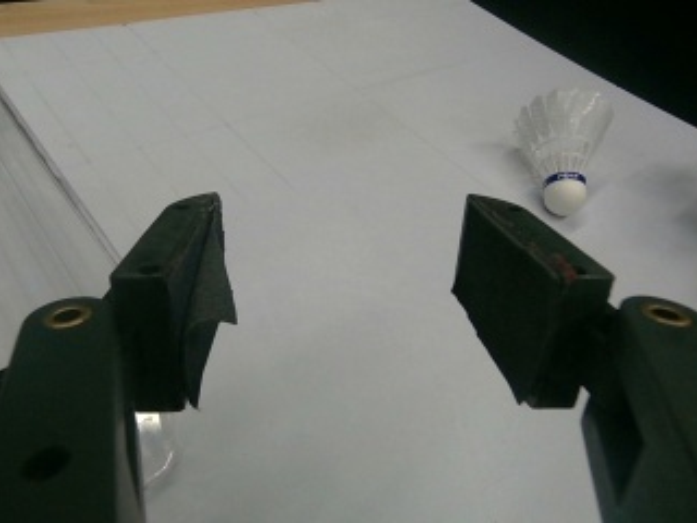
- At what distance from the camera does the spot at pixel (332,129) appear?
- 33.2 centimeters.
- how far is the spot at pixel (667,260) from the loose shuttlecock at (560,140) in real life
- 10.3 centimeters.
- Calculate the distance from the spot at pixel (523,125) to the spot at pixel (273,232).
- 19.9 centimeters.
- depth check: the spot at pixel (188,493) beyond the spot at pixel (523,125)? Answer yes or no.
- No.
